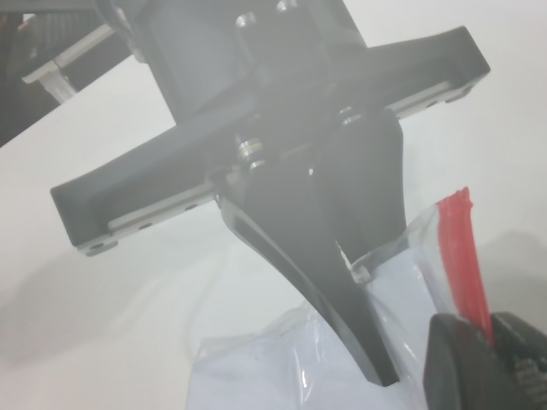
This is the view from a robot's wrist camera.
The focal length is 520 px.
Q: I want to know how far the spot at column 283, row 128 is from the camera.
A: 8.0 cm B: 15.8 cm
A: B: 15.8 cm
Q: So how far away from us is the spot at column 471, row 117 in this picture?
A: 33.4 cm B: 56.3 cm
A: A: 33.4 cm
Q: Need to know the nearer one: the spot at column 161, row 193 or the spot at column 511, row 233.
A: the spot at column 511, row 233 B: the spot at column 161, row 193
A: B: the spot at column 161, row 193
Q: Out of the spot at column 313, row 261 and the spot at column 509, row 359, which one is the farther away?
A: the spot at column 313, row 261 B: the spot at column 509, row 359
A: A: the spot at column 313, row 261
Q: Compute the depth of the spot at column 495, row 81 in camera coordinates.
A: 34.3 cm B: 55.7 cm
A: A: 34.3 cm
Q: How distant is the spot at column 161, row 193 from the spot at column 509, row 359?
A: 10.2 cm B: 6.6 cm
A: A: 10.2 cm
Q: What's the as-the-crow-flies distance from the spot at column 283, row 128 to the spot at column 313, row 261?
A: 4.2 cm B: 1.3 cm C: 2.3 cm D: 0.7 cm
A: A: 4.2 cm
